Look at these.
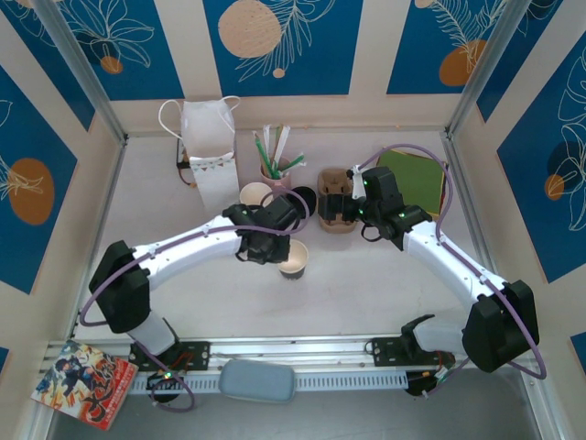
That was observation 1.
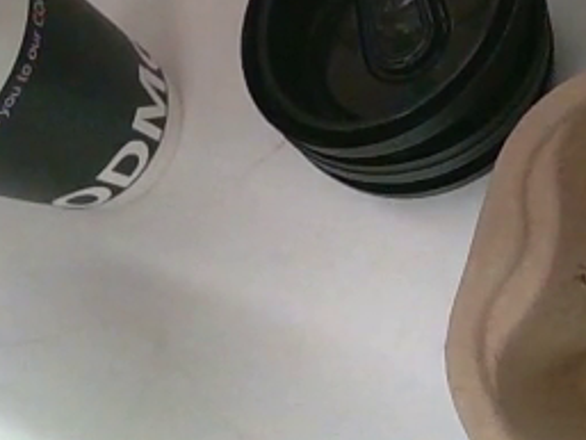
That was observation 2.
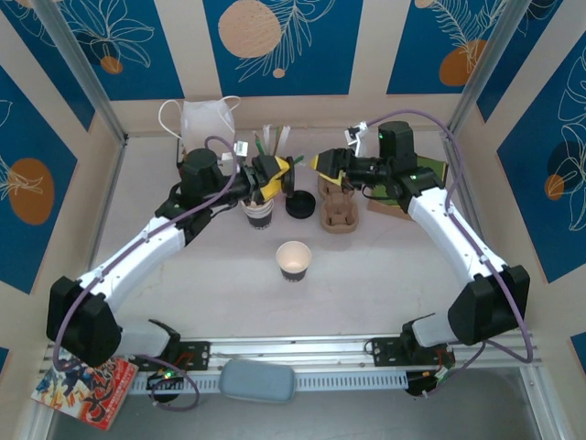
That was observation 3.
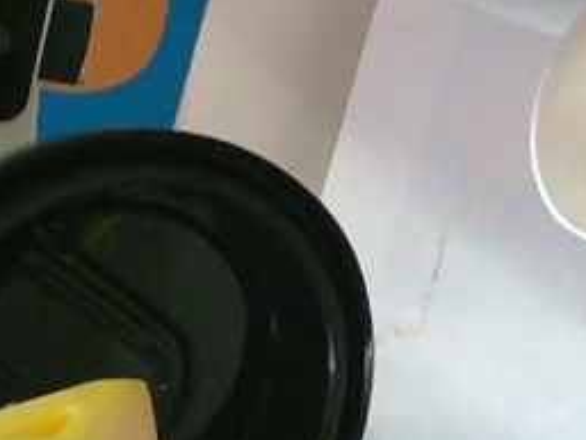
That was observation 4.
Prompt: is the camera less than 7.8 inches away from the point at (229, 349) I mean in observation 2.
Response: no

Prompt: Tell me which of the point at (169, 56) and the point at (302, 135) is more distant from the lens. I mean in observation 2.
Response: The point at (169, 56), it's more distant.

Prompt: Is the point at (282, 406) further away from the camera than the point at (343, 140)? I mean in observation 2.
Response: yes

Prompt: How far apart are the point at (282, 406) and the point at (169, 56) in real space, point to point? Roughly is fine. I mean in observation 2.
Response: About 6 inches apart.

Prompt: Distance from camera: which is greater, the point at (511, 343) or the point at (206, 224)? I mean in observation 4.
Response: The point at (511, 343) is deeper.

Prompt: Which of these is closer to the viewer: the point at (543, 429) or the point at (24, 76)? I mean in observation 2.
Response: The point at (543, 429).

